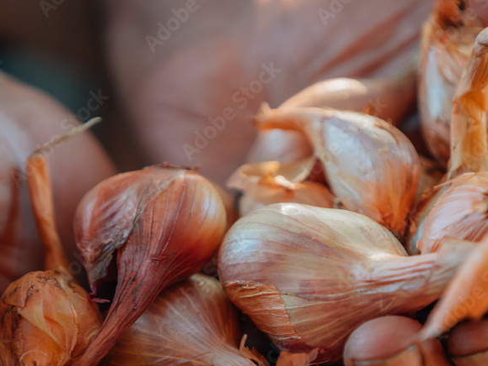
Q: Before the grasp: does the orange-brown onion @ (323,274) fit within a 8 centimetres grip aperture?
A: Yes
Q: Work out how far the orange-brown onion @ (323,274) is from the camera's viewpoint. Use centimetres.
A: 19 centimetres
